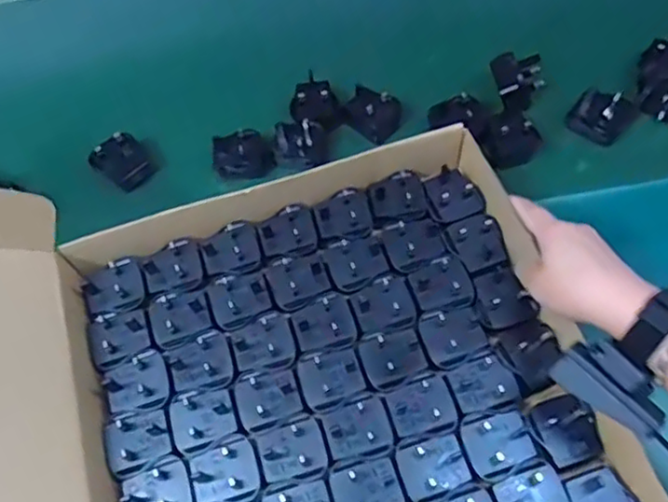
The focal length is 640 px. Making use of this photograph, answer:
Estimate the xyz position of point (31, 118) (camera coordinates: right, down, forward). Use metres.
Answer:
(-0.386, -0.168, 0.819)

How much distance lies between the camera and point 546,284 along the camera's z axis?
0.452 meters

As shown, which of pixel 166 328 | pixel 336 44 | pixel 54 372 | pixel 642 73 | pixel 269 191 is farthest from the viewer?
pixel 336 44

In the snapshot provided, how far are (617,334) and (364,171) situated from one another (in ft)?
0.856

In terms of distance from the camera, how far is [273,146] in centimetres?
61.6

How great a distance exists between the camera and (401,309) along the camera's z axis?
1.672ft

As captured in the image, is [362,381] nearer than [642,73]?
Yes

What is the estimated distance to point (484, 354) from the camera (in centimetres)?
49.2

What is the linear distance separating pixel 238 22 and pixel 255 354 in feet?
1.620

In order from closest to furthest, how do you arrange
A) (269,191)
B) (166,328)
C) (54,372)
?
(54,372) → (166,328) → (269,191)

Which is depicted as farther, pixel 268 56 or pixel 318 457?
pixel 268 56

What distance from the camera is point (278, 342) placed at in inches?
20.00

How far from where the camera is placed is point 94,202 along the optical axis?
1.999 feet

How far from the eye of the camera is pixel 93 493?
43.8 centimetres

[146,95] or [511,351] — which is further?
[146,95]

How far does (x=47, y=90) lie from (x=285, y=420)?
0.583 meters

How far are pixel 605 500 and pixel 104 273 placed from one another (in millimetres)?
422

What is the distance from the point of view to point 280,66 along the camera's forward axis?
2.690ft

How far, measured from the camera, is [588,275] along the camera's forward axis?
0.425 meters

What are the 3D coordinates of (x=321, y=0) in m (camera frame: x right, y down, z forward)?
(-0.015, -0.300, 0.769)

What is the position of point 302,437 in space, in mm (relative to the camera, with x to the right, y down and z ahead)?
(-23, 137, 472)

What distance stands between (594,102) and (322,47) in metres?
0.335

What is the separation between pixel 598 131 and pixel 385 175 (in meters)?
0.208
